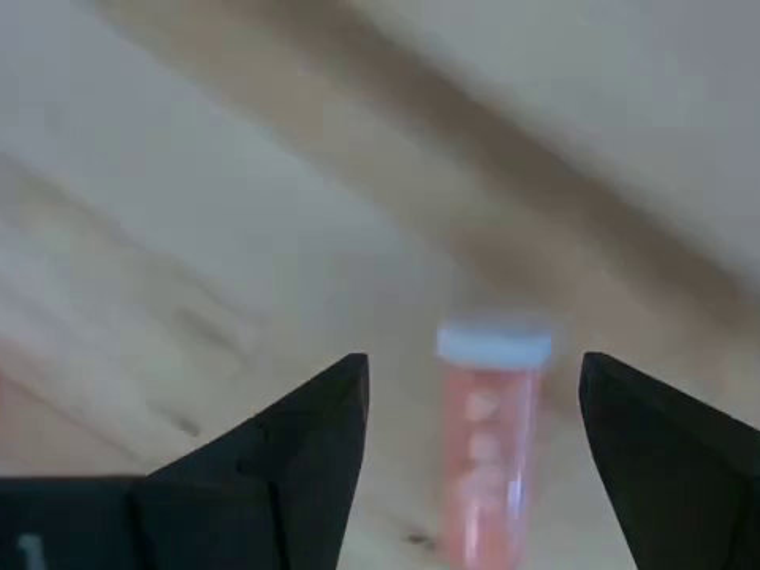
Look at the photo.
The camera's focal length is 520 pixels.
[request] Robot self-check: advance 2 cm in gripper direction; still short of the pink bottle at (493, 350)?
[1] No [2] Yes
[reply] 2
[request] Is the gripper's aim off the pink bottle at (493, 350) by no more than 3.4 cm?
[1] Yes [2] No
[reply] 1
